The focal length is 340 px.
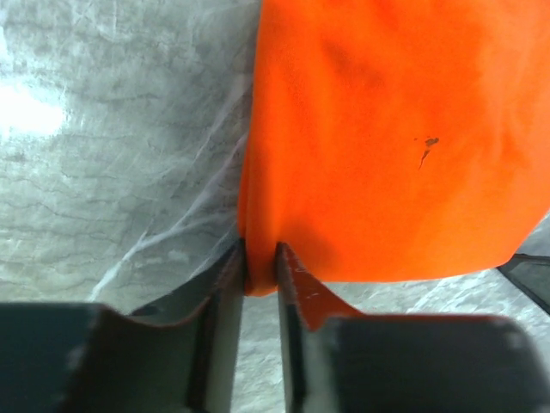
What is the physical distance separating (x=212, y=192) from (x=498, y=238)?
0.573 ft

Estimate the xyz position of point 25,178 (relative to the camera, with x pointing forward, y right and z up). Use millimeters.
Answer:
(108, -80, 10)

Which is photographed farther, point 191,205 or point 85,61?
point 191,205

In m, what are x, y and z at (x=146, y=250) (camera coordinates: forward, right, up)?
(0.136, -0.052, -0.017)

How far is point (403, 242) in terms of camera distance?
170mm

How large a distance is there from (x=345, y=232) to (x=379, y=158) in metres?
0.037

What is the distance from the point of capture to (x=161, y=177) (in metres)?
0.123

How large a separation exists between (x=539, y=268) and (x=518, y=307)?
0.103 m

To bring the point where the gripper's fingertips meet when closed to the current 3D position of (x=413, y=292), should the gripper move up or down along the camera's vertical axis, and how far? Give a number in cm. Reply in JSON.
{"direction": "down", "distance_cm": 3.8}

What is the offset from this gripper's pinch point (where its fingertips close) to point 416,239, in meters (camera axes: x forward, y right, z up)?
(0.023, 0.079, 0.002)

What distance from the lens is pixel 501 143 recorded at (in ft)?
0.531

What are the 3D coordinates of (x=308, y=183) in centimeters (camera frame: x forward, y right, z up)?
(14.0, 1.5, 1.0)

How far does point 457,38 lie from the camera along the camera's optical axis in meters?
0.126

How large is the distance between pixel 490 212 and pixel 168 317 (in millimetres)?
183

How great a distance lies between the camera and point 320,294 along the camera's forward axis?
0.287 ft

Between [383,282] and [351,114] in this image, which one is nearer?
[351,114]

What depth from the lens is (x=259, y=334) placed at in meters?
0.187

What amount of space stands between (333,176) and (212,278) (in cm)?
7.0

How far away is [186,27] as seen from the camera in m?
0.103

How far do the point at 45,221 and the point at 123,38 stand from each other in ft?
0.222

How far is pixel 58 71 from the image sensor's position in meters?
0.097

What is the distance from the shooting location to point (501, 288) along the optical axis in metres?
0.267

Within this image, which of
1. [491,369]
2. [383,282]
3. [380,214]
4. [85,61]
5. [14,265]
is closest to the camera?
[491,369]

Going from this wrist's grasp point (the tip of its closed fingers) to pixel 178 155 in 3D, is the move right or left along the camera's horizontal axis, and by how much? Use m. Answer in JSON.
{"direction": "left", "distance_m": 0.029}

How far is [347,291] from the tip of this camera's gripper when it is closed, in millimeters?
74

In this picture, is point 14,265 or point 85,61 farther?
point 14,265

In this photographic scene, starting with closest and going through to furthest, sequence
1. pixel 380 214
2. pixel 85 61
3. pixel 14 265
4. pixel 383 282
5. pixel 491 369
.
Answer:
pixel 491 369 < pixel 85 61 < pixel 14 265 < pixel 380 214 < pixel 383 282
